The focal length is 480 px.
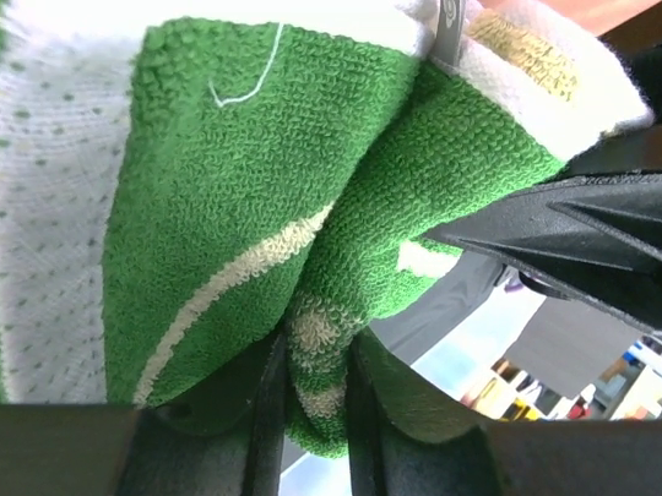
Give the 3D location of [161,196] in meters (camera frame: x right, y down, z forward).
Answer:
(-0.028, -0.008, 0.078)

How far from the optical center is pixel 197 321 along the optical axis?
103 millimetres

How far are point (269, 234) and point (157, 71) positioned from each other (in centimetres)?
4.2

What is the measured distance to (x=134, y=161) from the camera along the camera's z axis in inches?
2.73

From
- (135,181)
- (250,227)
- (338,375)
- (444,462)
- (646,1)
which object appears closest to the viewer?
(444,462)

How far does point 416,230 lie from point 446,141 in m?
0.021

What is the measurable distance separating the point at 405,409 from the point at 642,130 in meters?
0.074

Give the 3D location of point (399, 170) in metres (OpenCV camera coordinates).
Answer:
(0.014, -0.016, 0.100)

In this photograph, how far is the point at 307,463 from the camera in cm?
32.6

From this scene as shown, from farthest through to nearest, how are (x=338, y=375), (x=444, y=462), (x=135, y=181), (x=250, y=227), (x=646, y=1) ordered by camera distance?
1. (x=646, y=1)
2. (x=338, y=375)
3. (x=250, y=227)
4. (x=135, y=181)
5. (x=444, y=462)

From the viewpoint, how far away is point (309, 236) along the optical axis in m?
0.103

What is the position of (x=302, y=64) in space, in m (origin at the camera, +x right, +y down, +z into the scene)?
(-0.005, -0.031, 0.080)

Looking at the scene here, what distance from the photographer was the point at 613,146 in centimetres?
9.8

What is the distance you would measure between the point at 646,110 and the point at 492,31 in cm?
3.7

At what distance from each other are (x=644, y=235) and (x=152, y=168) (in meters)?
0.105

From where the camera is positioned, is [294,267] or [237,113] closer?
[237,113]

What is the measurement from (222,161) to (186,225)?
0.014m

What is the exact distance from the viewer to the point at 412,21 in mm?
90

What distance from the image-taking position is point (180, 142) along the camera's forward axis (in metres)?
0.074

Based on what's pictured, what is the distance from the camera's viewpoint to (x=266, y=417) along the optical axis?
0.265 feet

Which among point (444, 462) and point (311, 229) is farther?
point (311, 229)

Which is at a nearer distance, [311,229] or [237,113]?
[237,113]

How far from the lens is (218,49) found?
0.224 ft
